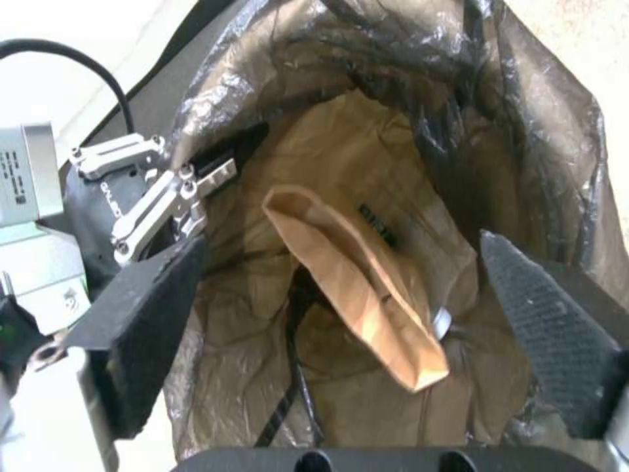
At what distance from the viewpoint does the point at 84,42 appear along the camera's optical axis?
442 millimetres

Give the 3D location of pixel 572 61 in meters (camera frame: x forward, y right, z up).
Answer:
(0.523, 0.419, 0.215)

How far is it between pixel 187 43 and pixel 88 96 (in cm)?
18.7

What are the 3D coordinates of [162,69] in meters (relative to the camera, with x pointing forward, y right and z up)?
(0.591, -0.288, 0.232)

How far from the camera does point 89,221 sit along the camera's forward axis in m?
0.209

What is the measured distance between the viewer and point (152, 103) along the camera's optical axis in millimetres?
628

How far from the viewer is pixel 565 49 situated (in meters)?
0.534

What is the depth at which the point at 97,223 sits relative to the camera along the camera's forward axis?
0.685 ft

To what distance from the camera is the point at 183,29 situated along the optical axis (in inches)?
21.99

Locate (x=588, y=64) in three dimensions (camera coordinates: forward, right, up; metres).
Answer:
(0.512, 0.435, 0.207)

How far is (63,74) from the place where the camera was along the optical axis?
43.6 centimetres

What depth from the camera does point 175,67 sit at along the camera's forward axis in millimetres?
603

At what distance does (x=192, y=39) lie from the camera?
58.8 centimetres
